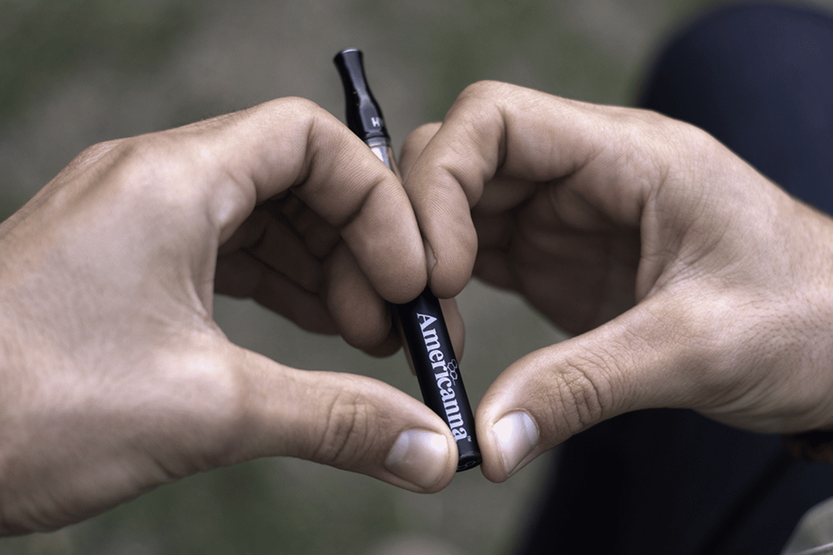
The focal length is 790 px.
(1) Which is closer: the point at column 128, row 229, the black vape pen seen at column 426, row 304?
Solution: the point at column 128, row 229
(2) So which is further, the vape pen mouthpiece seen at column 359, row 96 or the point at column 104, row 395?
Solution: the vape pen mouthpiece seen at column 359, row 96
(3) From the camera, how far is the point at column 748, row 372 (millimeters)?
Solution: 206 mm
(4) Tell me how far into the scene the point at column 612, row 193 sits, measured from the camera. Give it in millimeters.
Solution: 222 mm
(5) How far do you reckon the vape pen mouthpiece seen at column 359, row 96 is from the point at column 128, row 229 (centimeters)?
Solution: 7.9 cm
